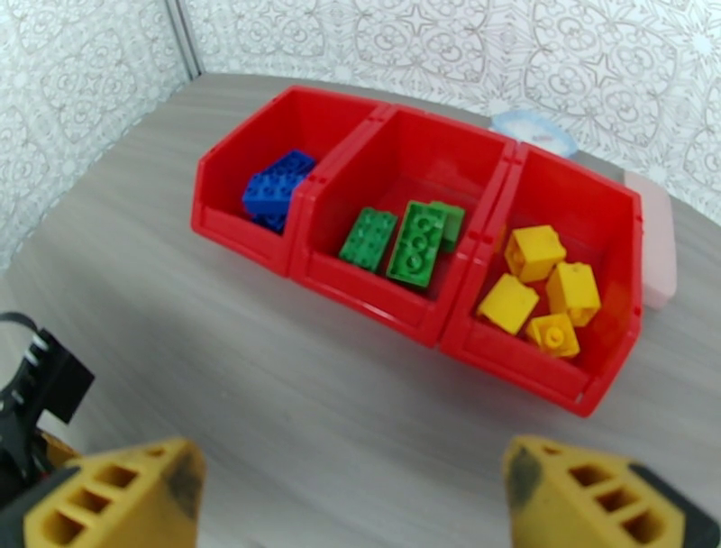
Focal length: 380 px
Measured from the camera, the closer of the red three-bin tray at pixel x=242, y=230 and point x=450, y=443 is point x=450, y=443.
The Euclidean distance from the blue bricks at pixel x=275, y=190 to the red three-bin tray at pixel x=242, y=230 measures 4.5 centimetres.
From where the picture was taken, the blue bricks at pixel x=275, y=190 is about 31.2 centimetres away.
Of the two, point x=245, y=235 and point x=319, y=115, the one nearest the camera is point x=245, y=235.
